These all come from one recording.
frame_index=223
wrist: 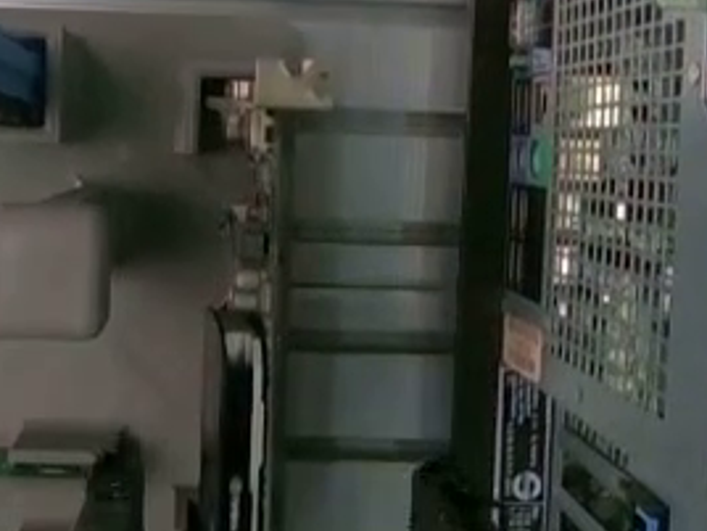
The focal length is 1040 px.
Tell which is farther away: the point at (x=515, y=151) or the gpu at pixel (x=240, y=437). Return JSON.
{"value": "point at (x=515, y=151)"}
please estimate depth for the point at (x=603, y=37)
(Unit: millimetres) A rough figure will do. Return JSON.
{"value_mm": 290}
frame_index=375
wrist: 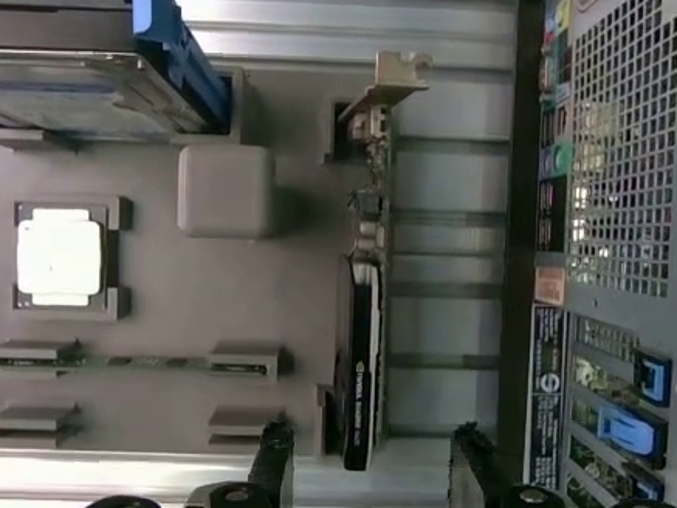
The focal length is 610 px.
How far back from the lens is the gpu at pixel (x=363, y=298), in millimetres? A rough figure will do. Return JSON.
{"value_mm": 255}
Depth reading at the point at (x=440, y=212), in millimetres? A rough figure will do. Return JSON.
{"value_mm": 337}
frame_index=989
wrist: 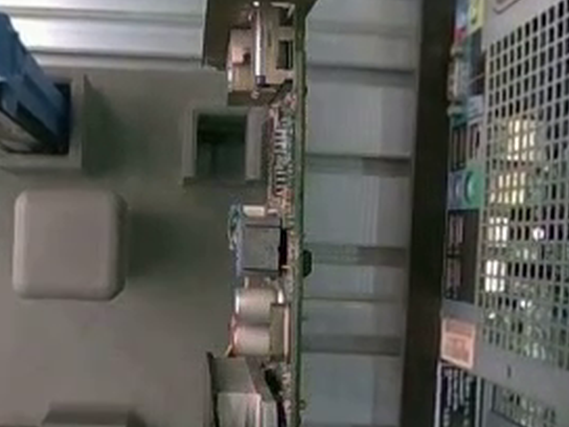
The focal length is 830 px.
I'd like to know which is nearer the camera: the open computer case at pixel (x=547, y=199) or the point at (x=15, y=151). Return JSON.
{"value": "open computer case at pixel (x=547, y=199)"}
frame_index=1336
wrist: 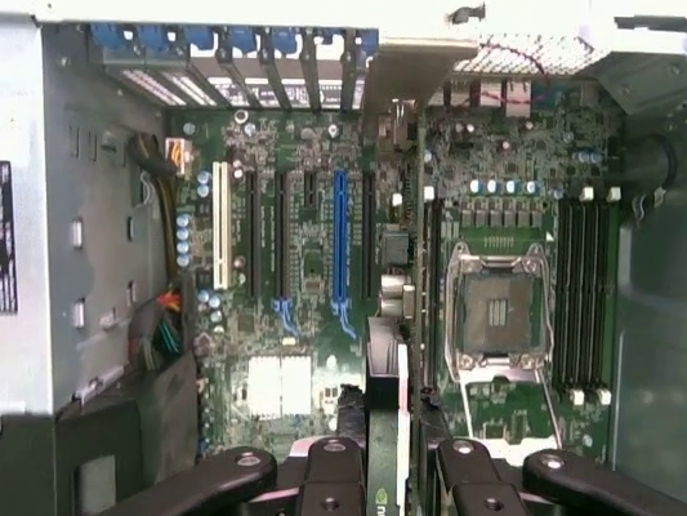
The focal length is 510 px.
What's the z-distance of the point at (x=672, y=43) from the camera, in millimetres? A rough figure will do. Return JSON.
{"value_mm": 224}
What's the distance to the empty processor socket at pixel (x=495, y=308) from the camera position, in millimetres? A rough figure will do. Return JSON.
{"value_mm": 368}
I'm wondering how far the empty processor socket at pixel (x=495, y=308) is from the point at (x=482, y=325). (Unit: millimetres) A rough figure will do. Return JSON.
{"value_mm": 15}
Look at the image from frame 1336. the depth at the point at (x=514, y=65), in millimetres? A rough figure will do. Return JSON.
{"value_mm": 299}
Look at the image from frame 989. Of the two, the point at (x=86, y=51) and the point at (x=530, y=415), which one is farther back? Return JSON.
{"value": "point at (x=86, y=51)"}
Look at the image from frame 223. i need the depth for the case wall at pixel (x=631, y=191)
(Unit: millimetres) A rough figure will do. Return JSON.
{"value_mm": 273}
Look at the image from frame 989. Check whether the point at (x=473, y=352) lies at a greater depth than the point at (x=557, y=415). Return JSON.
{"value": true}
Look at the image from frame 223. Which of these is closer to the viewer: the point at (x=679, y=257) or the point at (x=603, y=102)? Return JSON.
{"value": "point at (x=679, y=257)"}
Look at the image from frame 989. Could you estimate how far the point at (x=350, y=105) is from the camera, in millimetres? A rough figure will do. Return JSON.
{"value_mm": 374}
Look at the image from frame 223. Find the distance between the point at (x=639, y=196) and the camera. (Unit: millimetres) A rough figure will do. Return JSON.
{"value_mm": 267}
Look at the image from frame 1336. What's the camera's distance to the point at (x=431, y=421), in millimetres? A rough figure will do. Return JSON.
{"value_mm": 130}
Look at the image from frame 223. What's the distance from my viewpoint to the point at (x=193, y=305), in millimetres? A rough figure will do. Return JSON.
{"value_mm": 371}
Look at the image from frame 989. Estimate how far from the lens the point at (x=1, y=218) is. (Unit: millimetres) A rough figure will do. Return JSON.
{"value_mm": 347}
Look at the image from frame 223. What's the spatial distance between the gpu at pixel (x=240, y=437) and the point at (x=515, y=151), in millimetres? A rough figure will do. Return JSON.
{"value_mm": 138}
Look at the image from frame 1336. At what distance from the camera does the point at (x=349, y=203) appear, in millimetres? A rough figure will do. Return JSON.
{"value_mm": 360}
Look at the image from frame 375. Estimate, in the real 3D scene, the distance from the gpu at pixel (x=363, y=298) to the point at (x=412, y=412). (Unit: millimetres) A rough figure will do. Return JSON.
{"value_mm": 115}
